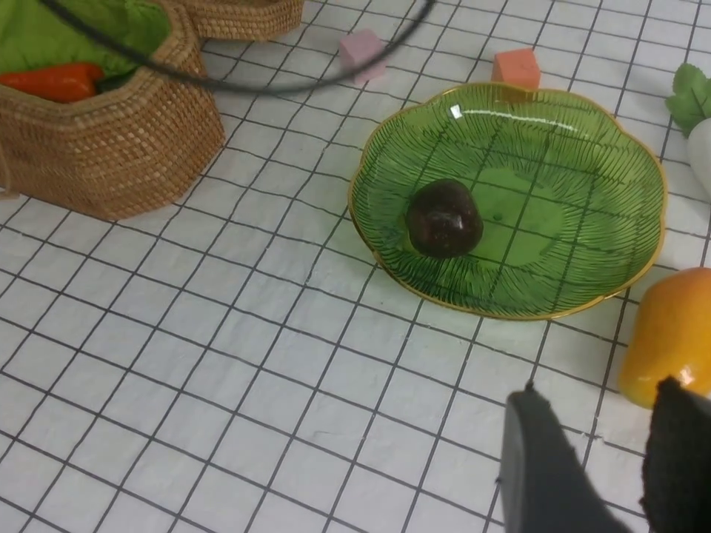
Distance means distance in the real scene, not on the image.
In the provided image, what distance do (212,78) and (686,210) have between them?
1.570ft

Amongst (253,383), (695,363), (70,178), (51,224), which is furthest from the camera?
(51,224)

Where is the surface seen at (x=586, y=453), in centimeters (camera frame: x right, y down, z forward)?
(15.7, 12.7, 46.1)

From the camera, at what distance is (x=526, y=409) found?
0.10 meters

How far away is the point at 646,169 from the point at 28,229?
54.2 cm

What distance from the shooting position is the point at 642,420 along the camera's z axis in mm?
472

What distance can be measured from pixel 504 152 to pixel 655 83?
17.4 centimetres

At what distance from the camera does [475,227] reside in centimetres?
52.2

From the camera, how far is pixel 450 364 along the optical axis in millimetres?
505

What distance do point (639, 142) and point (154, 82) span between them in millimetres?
400

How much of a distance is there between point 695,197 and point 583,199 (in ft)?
0.30

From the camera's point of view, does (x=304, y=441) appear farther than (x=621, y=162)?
No

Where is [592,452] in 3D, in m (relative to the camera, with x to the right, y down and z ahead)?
(0.161, 0.127, 0.461)

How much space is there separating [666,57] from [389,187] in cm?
31.8

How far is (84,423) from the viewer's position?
0.50 meters

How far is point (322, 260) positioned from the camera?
56.8 cm

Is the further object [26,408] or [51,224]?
[51,224]

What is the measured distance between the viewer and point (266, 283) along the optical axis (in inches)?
22.02

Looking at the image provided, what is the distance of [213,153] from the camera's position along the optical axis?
64.7cm

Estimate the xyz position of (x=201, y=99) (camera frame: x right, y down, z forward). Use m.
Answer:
(-0.138, -0.149, 0.599)

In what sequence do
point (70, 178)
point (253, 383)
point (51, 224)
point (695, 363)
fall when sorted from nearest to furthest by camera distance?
1. point (695, 363)
2. point (253, 383)
3. point (70, 178)
4. point (51, 224)

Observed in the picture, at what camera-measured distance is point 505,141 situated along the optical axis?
624mm
